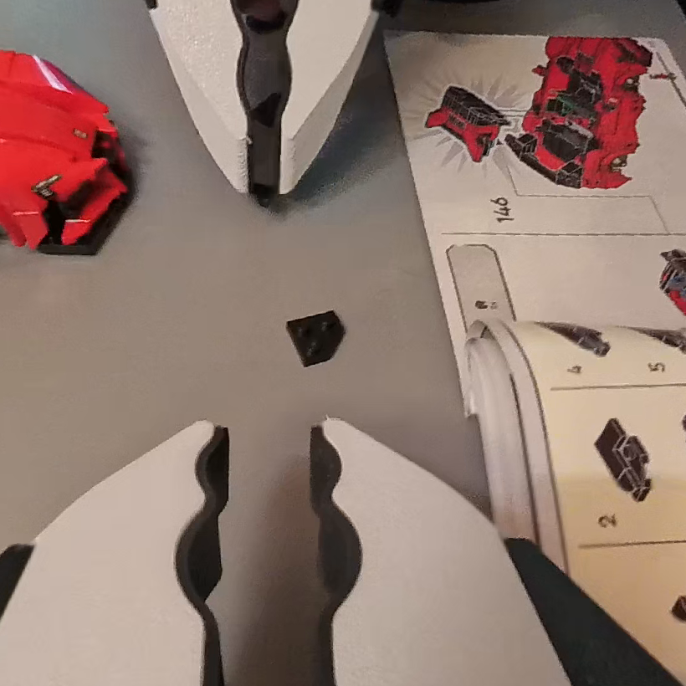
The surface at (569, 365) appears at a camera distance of 17.8 centimeters.
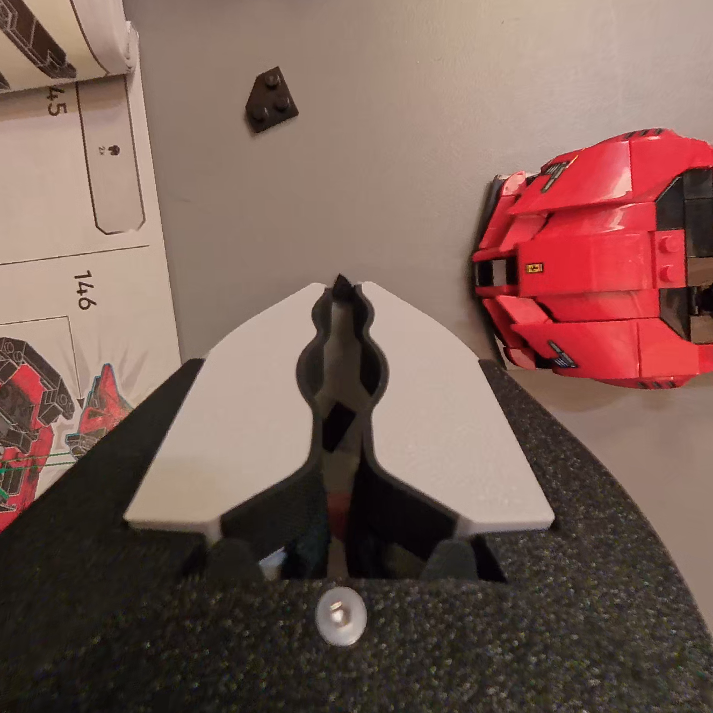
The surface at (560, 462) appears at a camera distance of 7.6 centimeters.
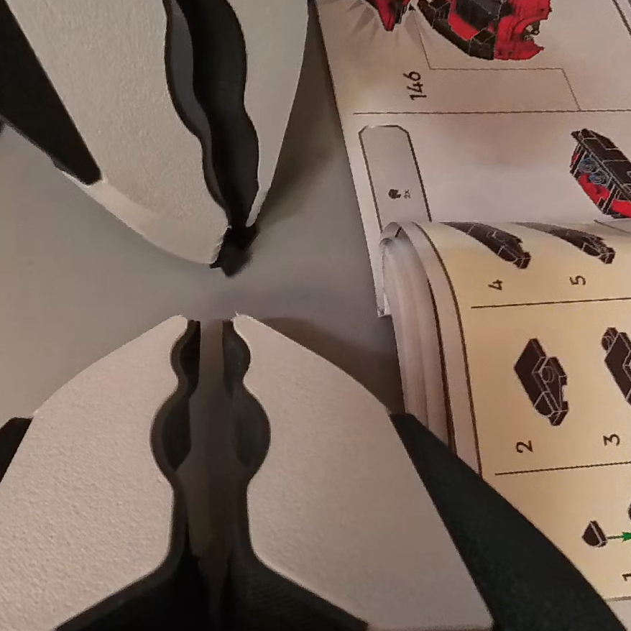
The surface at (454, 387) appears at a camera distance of 14.0 centimeters.
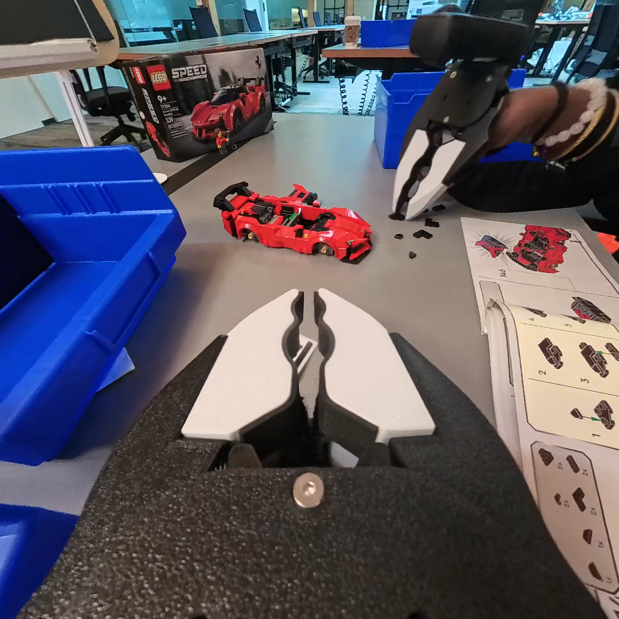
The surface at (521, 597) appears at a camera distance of 3.8 centimeters.
